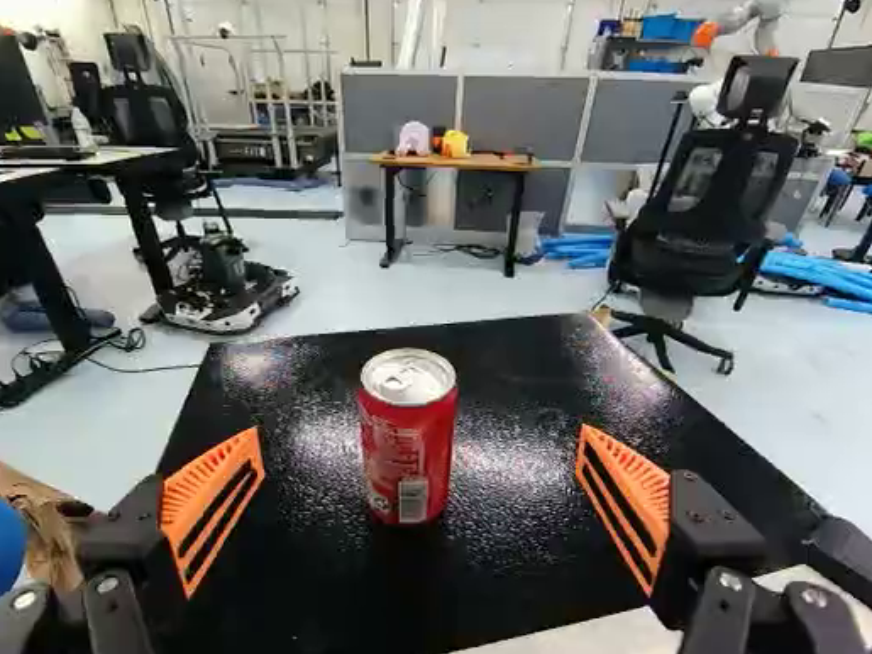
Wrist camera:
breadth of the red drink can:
5.5 cm
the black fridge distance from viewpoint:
23.7 cm
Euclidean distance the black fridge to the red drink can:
10.5 cm
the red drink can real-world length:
11.4 cm
